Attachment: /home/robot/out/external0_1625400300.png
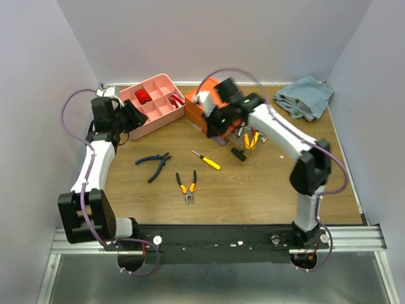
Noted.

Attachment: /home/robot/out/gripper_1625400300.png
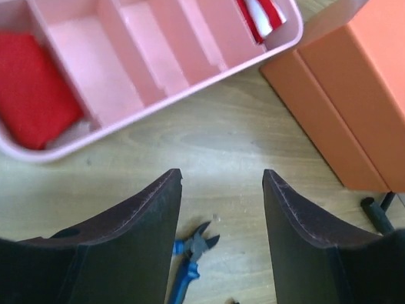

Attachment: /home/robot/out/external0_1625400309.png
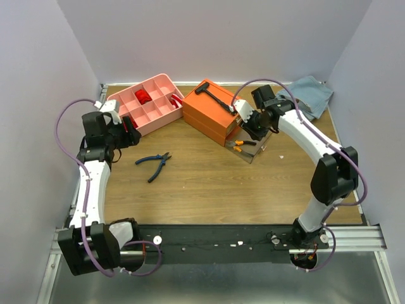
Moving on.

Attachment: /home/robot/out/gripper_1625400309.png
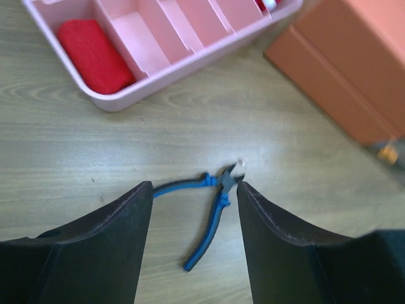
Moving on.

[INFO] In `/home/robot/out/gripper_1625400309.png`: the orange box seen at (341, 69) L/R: right
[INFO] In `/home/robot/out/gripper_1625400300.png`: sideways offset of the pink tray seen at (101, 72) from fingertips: 5.0 inches left
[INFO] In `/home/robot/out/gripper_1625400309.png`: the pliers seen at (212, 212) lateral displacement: 0.7 inches right
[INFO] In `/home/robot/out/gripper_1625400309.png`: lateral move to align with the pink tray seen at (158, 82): 1.8 inches left
